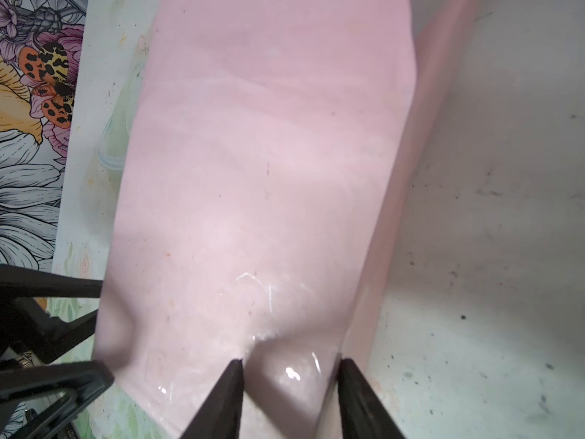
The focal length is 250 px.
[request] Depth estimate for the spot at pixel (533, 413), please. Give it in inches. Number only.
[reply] 4.2
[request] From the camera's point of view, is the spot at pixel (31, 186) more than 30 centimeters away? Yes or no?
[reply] yes
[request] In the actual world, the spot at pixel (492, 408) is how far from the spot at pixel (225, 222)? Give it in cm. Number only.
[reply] 14.8
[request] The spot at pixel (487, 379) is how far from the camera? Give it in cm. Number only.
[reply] 11.5
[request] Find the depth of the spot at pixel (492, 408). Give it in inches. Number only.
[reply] 4.5
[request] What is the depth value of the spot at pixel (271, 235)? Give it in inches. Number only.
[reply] 3.5
